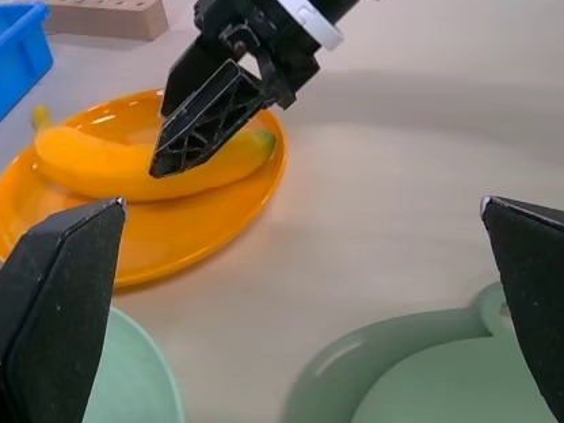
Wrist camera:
**Out of the banana near (101, 163) and the spot at pixel (503, 274), which one is the farther away?**
The banana near (101, 163) lies farther out.

**Which is nearer to the camera, would you say: the spot at pixel (194, 277) or the spot at pixel (438, 327)?**
That would be the spot at pixel (438, 327).

**Find the real distance, not the image one, between the spot at pixel (163, 308) and the banana near (101, 163).**
Somewhere around 10.7 centimetres.

**What's the depth to the spot at pixel (541, 187)?**
I'd estimate 30.7 centimetres.

**depth check: the spot at pixel (228, 347) vs the spot at pixel (115, 91), which is farther**
Looks like the spot at pixel (115, 91).

**Camera-to-spot at pixel (163, 308) range?**
Roughly 27.8 centimetres.

**need distance the spot at pixel (503, 274) to the spot at pixel (115, 91)**
That's roughly 44.6 centimetres.

